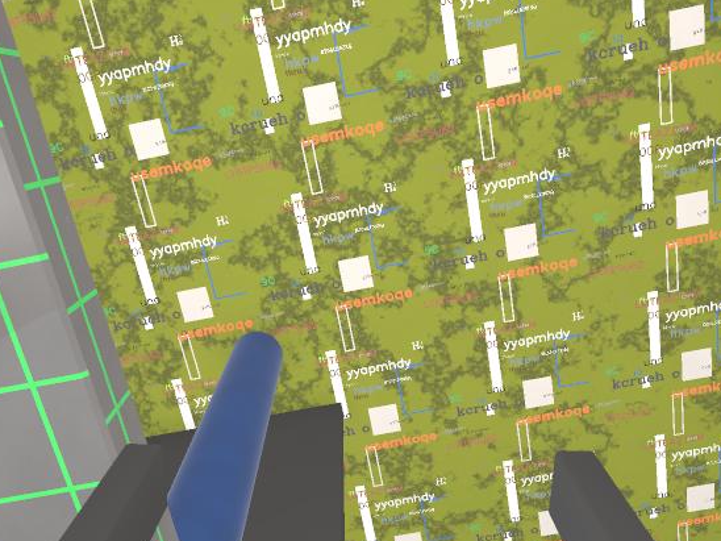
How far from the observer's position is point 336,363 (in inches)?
41.57

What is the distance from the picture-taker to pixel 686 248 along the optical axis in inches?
40.26

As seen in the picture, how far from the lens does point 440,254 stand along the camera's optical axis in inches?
39.79

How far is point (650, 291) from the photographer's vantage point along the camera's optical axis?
3.414 feet

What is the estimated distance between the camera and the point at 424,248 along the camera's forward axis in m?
1.007

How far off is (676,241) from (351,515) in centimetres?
76.8

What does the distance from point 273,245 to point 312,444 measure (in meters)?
0.334

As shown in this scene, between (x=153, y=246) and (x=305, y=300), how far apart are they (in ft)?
0.896

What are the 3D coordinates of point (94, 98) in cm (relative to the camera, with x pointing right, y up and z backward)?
(-41.9, 27.1, -92.5)

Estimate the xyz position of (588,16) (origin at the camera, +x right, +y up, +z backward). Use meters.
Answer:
(0.345, 0.384, -0.923)

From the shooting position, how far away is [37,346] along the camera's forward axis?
204 mm

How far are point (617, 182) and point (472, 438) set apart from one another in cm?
51.7

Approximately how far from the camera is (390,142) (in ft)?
3.150

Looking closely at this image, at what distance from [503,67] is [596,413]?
636mm

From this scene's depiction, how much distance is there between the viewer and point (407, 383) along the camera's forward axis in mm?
1071

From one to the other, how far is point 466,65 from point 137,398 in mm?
802

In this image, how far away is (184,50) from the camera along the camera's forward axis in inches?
35.94

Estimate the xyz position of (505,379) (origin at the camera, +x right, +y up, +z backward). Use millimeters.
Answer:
(262, -198, -1075)
